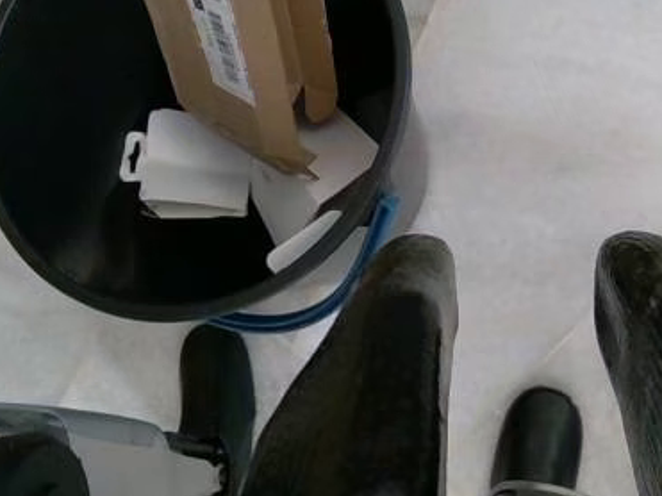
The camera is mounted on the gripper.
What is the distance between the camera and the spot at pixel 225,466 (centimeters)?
Approximately 62.4 centimeters.
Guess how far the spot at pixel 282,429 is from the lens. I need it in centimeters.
It's roughly 6.4 centimeters from the lens.
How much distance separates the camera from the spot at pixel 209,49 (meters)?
Around 0.469 meters.
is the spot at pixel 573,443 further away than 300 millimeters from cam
Yes
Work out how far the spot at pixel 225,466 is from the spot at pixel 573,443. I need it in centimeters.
Just about 28.6 centimeters.
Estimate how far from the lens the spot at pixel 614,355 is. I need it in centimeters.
Roughly 9.0 centimeters.
